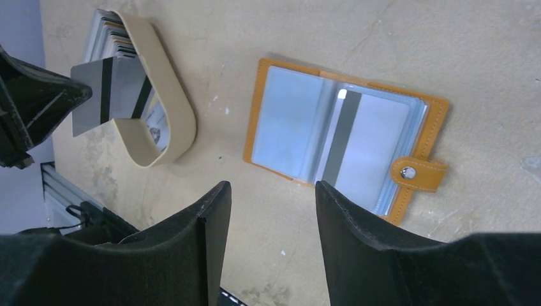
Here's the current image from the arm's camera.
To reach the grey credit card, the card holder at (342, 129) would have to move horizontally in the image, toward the left.
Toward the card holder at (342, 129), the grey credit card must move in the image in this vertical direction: down.
